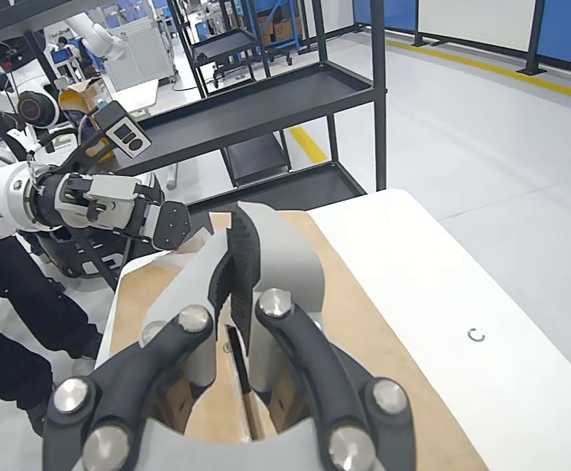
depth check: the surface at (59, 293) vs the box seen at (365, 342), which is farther surface at (59, 293)
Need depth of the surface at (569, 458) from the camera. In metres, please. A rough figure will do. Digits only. 0.32
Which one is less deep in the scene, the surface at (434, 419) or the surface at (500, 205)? surface at (434, 419)
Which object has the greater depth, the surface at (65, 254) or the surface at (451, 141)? surface at (451, 141)
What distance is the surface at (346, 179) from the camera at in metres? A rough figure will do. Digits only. 1.06
